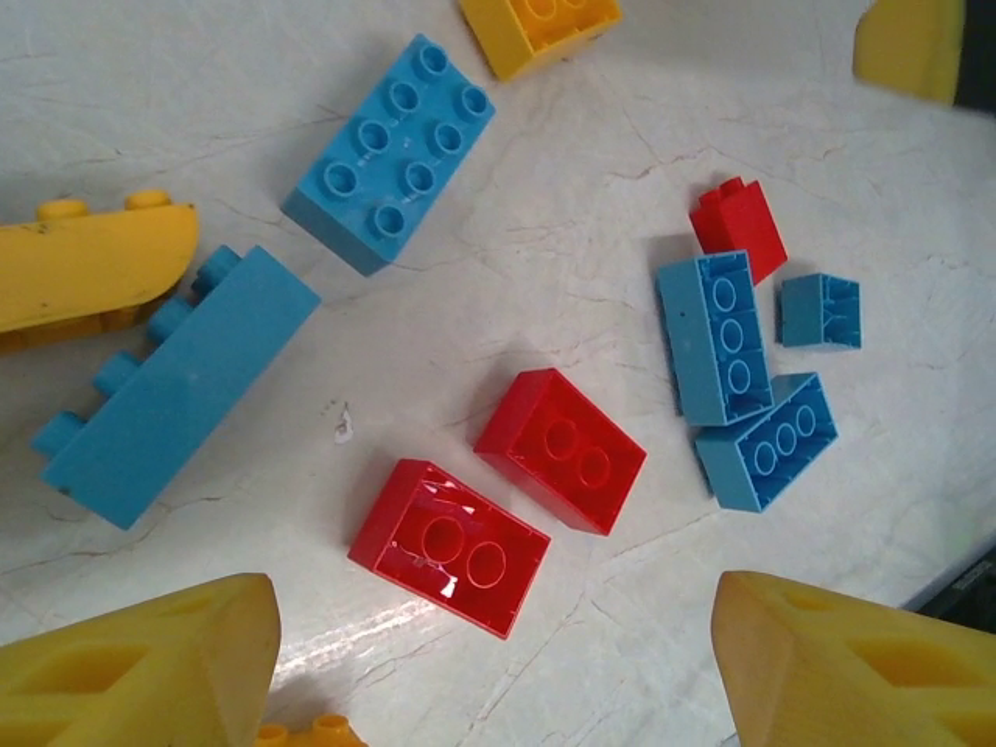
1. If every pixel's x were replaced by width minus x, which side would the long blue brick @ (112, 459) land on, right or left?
Right.
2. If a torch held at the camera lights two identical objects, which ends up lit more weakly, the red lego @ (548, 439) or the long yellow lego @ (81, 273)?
The red lego.
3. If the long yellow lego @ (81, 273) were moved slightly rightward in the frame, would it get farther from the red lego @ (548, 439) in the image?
No.
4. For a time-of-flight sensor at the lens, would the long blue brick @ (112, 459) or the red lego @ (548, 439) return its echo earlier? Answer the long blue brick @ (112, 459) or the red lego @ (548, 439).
The long blue brick.
